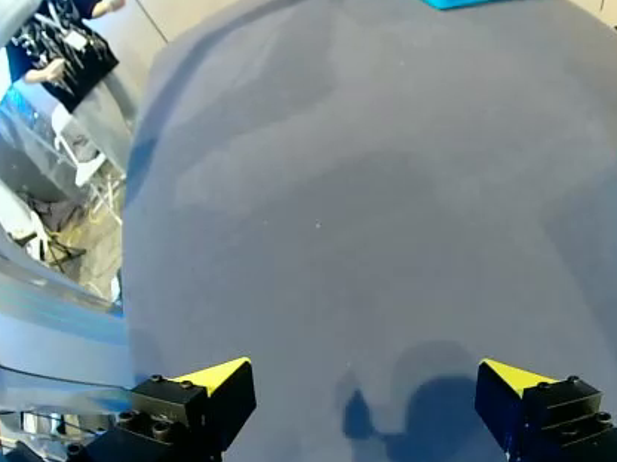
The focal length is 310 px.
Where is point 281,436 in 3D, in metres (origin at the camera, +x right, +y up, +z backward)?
(-0.033, -0.185, -0.241)

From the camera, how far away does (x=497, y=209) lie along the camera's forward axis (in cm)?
25.3

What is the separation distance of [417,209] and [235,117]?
315mm

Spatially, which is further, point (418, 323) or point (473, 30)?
point (473, 30)

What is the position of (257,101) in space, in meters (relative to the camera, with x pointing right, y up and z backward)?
(-0.085, 0.198, -0.449)

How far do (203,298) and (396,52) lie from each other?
421 mm

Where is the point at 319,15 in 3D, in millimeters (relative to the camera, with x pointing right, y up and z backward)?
(1, 440, -528)

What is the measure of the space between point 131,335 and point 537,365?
0.46 meters

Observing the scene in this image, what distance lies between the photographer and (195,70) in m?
0.60

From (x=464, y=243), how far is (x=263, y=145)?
27.5 cm

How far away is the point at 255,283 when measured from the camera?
31.5cm

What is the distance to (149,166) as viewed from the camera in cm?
49.5

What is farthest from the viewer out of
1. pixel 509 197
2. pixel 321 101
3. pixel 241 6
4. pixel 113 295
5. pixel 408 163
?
pixel 113 295

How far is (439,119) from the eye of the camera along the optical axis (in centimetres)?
31.8

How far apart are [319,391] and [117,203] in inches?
82.26

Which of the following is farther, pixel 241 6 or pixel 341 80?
pixel 241 6

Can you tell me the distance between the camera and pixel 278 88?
0.45m

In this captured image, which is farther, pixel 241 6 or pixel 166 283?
pixel 241 6

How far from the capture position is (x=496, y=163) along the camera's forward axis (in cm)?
27.1

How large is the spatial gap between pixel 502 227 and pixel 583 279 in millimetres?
95

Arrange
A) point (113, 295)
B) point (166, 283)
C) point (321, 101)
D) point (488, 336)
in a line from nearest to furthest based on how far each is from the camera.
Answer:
1. point (488, 336)
2. point (166, 283)
3. point (321, 101)
4. point (113, 295)

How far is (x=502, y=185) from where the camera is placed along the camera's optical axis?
0.26 metres

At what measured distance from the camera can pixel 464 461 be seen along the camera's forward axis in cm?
17.6
